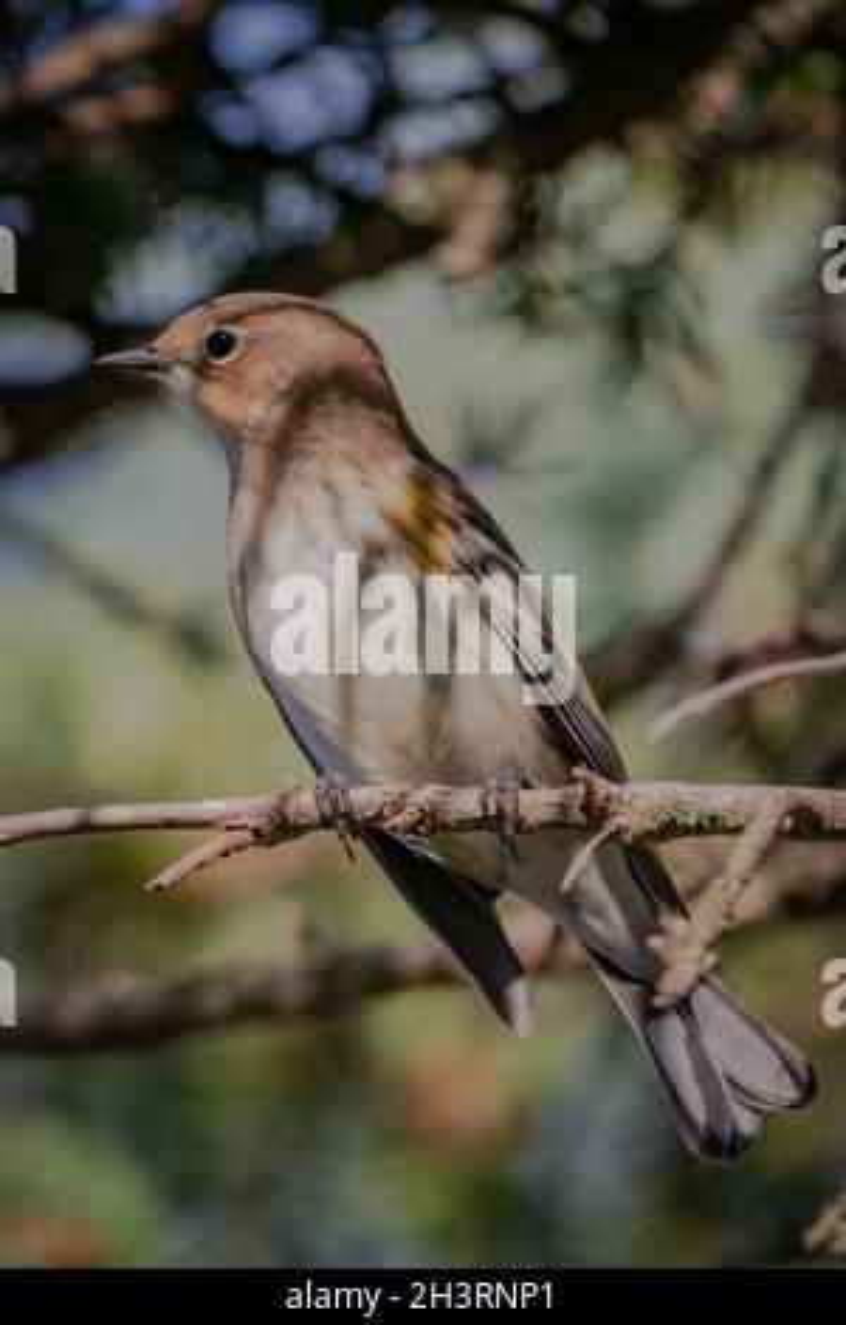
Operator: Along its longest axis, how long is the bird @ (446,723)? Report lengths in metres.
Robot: About 0.125 m
